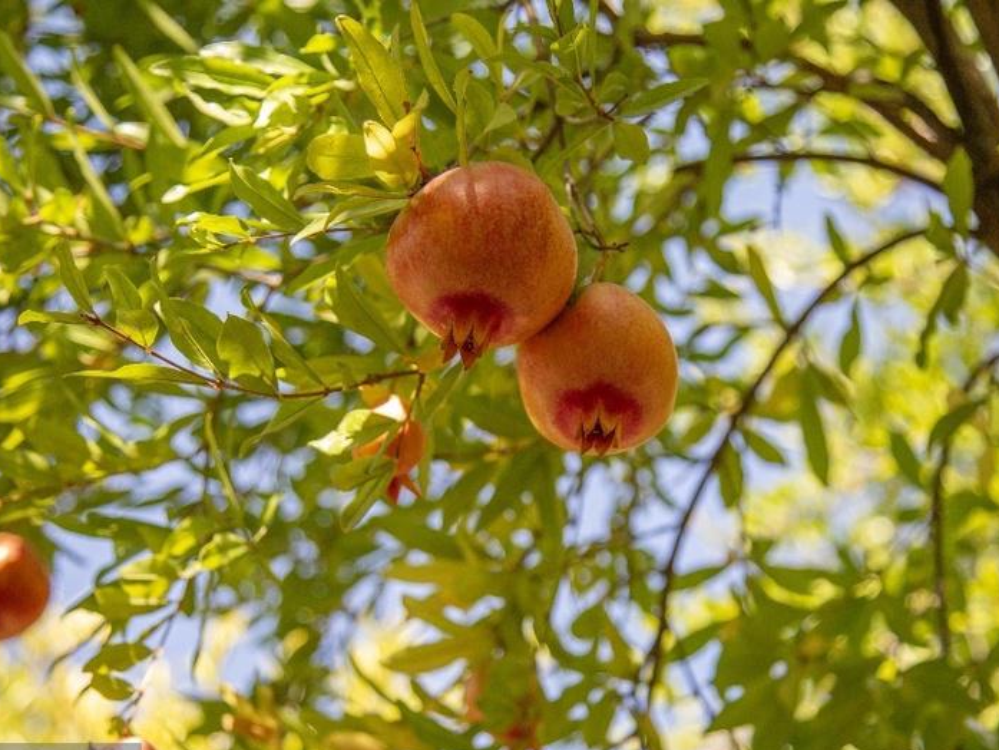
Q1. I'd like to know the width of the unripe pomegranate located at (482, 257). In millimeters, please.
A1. 88

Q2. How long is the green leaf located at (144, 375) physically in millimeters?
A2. 58

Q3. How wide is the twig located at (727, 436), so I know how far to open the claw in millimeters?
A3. 5

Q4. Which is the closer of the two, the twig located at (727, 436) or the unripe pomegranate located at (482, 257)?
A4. unripe pomegranate

